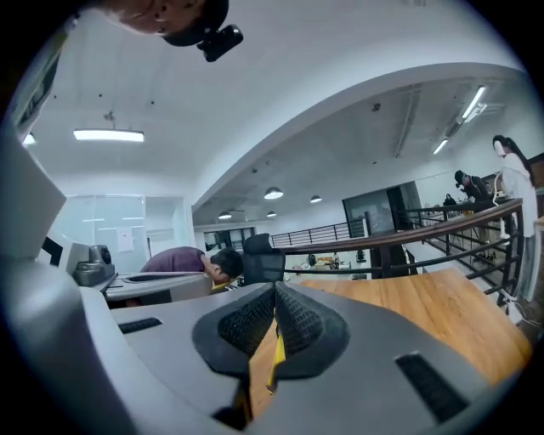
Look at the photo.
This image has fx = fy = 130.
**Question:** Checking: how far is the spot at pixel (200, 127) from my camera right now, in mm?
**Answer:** Maybe 2085 mm.

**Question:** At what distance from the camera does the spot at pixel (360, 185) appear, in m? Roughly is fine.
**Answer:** About 4.79 m.

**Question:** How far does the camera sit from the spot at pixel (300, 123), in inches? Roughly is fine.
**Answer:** About 43 in.

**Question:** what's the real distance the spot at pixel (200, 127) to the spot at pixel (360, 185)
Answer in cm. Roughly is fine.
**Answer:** I get 584 cm.

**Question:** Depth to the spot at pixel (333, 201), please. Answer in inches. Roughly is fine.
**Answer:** It's about 221 in away.

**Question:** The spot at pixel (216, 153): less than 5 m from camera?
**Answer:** yes

